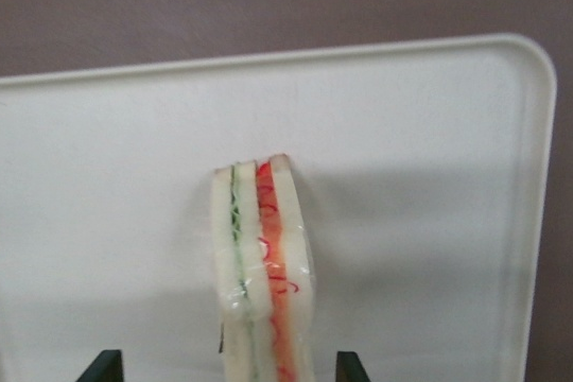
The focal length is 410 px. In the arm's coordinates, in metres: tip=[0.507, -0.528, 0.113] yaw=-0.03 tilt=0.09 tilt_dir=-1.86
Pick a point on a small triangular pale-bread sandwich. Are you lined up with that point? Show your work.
Small triangular pale-bread sandwich: at (265, 299)
Spot straight below the gripper: (237, 331)
Error right in the picture ≈ 0.013 m
Error up in the picture ≈ 0.015 m
Picture right, in the arm's axes = (cos(yaw), sin(yaw)) = (cos(-0.03), sin(-0.03)) = (1.000, -0.030)
Picture up, in the arm's axes = (-sin(yaw), cos(yaw)) = (0.030, 1.000)
Move = error right · picture right + error up · picture up = 0.013 · (1.000, -0.030) + 0.015 · (0.030, 1.000) = (0.013, 0.015) m
Target = tip + move = (0.507, -0.528) + (0.013, 0.015) = (0.520, -0.513) m
Length of the move = √(0.013² + 0.015²) = 0.01985 m
Lined up (within 0.02 m)? 0.01985 < 0.02, so yes
